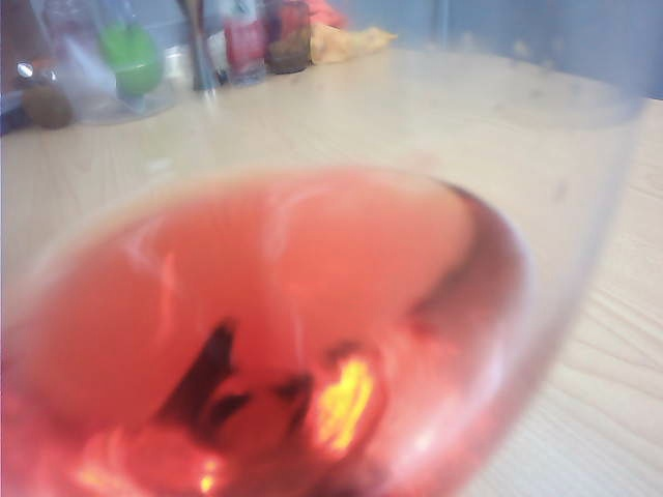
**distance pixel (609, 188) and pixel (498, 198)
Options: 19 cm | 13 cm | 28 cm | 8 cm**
8 cm

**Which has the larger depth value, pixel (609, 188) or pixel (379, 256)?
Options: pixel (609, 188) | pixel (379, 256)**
pixel (609, 188)

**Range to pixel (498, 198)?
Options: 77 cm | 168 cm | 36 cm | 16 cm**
36 cm

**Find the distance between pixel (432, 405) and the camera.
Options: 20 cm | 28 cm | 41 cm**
20 cm

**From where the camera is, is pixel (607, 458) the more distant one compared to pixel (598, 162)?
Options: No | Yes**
No

